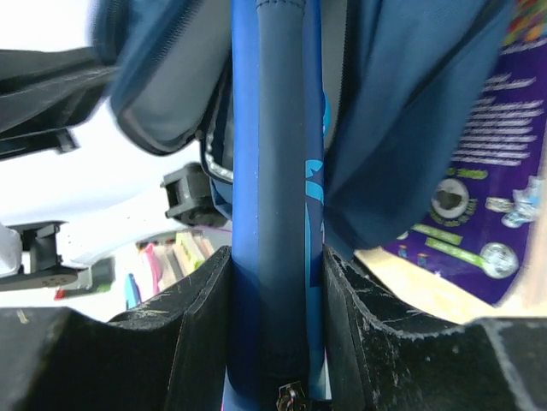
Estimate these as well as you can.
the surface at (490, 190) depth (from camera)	8.8 inches
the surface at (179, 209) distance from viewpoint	17.8 inches
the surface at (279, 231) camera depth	4.5 inches
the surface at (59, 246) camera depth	19.5 inches
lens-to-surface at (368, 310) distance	3.0 inches
